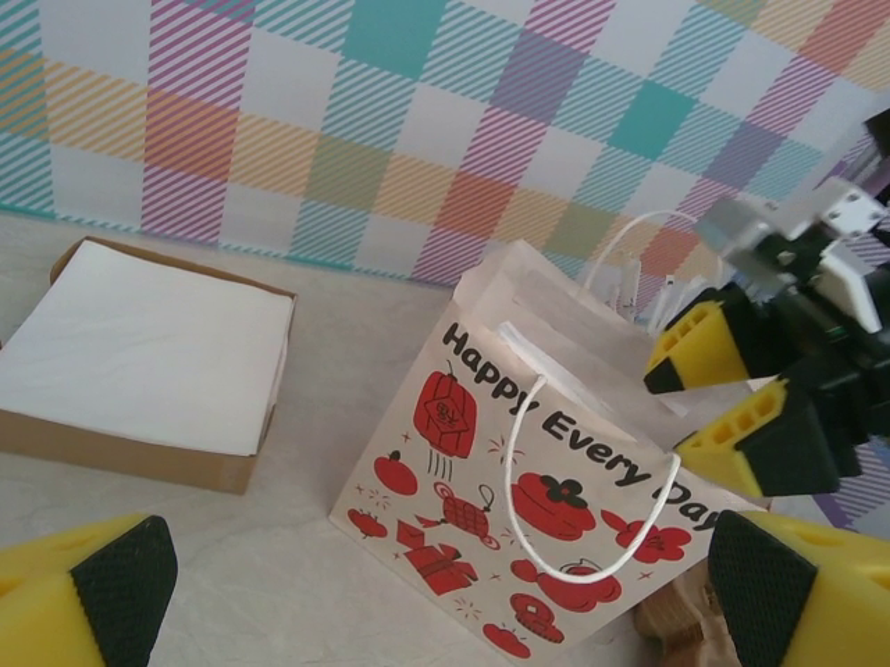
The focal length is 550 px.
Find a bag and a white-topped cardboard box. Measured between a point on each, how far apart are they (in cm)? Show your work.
Bag: at (422, 499), depth: about 39.7 cm
White-topped cardboard box: at (143, 367), depth: about 44.2 cm
Difference across the image: about 24.6 cm
Depth difference = 44.2 - 39.7 = 4.5 cm
Straight-line distance = sqrt(difference across the image^2 + depth difference^2) = sqrt(24.6^2 + 4.5^2) = 25.0 cm
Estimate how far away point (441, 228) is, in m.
0.745
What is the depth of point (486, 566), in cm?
39.8
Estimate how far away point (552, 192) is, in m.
0.741
